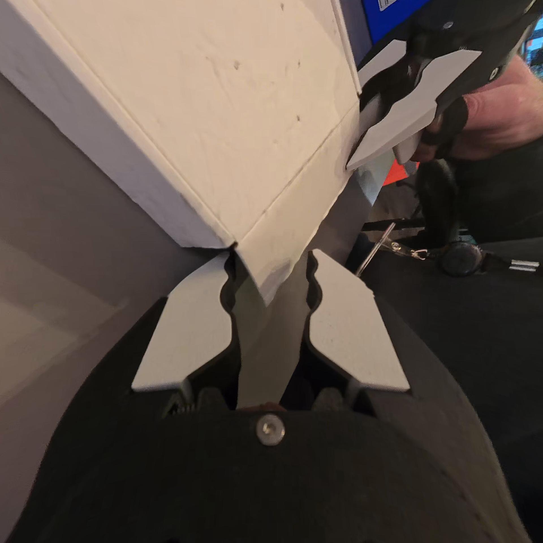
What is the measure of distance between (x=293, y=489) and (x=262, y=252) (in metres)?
0.090

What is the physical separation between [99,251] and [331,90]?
0.153 m

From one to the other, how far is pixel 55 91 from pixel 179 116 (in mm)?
37

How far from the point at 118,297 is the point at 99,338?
0.021 metres

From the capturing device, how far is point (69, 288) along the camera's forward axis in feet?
0.337

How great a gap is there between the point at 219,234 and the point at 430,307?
24.2 cm

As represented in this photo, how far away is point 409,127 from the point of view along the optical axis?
6.23 inches

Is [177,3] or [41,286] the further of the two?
[41,286]

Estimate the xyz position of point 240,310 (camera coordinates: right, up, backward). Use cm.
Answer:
(-2.3, -2.9, -16.8)

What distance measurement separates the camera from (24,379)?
0.095 metres

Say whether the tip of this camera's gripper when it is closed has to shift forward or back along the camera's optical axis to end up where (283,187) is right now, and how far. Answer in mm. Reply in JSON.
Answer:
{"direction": "back", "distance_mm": 31}

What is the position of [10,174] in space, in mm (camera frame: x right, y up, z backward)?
(-102, 38, -89)

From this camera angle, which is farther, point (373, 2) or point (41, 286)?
point (373, 2)

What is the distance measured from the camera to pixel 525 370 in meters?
0.178

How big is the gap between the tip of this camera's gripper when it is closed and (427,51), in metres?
0.204

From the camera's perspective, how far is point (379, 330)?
0.251ft

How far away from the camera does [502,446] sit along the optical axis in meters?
0.165

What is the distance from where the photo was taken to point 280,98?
10.2 cm

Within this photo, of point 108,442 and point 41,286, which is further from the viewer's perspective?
point 41,286

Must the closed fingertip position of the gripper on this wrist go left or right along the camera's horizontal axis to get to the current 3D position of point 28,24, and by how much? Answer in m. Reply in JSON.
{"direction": "left", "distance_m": 0.055}

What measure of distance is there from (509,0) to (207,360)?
0.276 m

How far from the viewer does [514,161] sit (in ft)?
0.733

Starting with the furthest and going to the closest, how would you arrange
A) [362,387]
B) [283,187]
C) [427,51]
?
[427,51] > [283,187] > [362,387]

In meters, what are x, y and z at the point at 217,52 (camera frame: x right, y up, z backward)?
(-0.019, 0.076, -0.079)

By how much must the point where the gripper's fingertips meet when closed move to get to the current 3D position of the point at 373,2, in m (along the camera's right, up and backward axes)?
(0.113, 0.286, -0.108)

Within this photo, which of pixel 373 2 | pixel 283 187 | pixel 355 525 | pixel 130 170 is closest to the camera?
pixel 355 525

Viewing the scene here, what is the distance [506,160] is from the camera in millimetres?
226
